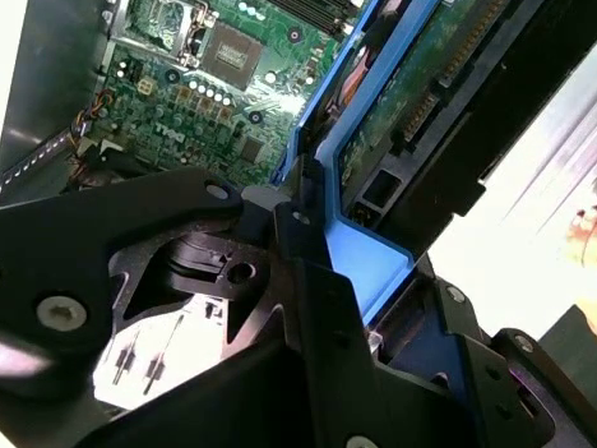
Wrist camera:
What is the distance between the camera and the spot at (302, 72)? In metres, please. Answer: 0.416
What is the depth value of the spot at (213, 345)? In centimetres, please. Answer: 57.9
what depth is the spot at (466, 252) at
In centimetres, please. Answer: 50.8
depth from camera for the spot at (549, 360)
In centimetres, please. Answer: 11.8
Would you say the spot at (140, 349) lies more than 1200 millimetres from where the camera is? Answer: No.
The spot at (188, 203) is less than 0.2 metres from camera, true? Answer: Yes.
